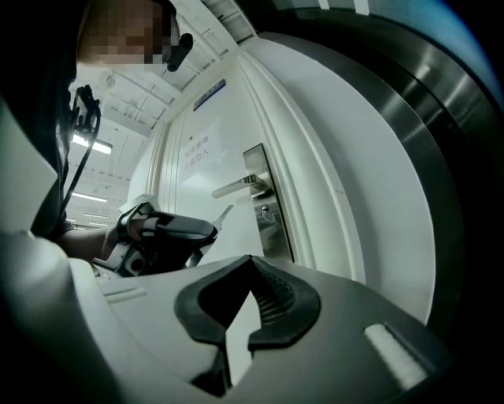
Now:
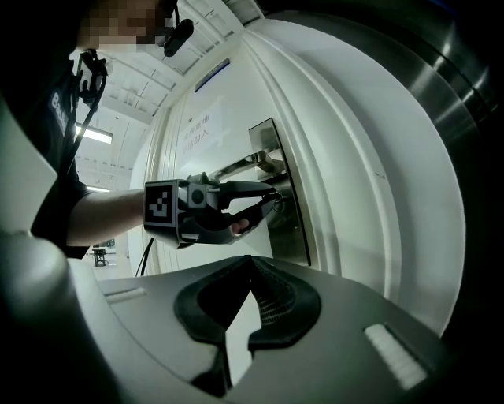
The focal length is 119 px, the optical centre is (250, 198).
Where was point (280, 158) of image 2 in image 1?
[268, 178]
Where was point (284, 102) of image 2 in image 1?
[271, 131]
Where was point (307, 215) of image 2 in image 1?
[289, 223]
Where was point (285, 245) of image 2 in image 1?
[272, 248]
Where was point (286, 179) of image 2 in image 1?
[272, 195]
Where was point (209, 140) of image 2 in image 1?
[208, 159]
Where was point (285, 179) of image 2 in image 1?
[272, 194]
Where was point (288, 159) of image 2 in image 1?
[274, 179]
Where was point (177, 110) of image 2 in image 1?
[177, 127]
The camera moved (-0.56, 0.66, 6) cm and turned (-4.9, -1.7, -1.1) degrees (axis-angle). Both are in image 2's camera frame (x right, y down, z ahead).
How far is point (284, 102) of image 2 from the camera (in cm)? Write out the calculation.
Same point in image 1: (271, 131)
Lens distortion: too large to triangulate
Estimated depth ≈ 20.8 cm
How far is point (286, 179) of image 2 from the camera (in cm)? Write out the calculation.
Same point in image 1: (272, 195)
Lens distortion: small
With the camera's turn undone = (272, 195) rotated by (4.9, 1.7, 1.1) degrees = (276, 185)
Shift in x = 276 − 286 = -10 px
Pixels from centre = 276 − 250 = 26 px
Depth = (focal length × move right − pixels from centre × move ahead) / shift = (119 × (-0.56) − 26 × 6) / (-10) = (-66.64 − 156) / (-10) = -222.64 / (-10) = 22.3 cm
